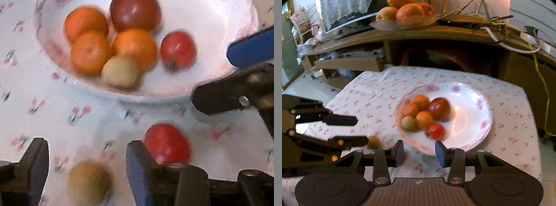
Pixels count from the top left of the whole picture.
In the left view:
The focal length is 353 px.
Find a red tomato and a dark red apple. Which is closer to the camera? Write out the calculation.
Red tomato: pixel (168, 143), depth ~ 20.2 cm
Dark red apple: pixel (134, 9), depth ~ 26.4 cm
Comparison: 20.2 < 26.4
Answer: red tomato
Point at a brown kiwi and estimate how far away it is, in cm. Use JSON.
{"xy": [120, 72], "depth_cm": 23.1}
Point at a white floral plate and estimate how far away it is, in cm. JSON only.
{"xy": [225, 2], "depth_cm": 28.8}
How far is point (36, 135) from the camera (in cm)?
24.2
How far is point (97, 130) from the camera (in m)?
0.24
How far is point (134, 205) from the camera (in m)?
0.20
